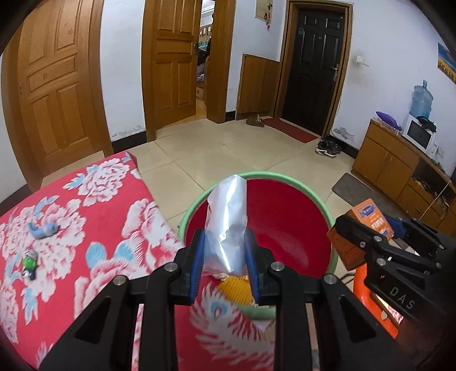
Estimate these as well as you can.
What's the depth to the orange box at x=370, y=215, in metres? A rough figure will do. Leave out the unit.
0.12
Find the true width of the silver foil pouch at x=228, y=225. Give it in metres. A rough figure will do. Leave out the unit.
0.03
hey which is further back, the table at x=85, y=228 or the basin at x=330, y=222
basin
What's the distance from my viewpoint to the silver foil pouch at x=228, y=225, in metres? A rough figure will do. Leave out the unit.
0.11
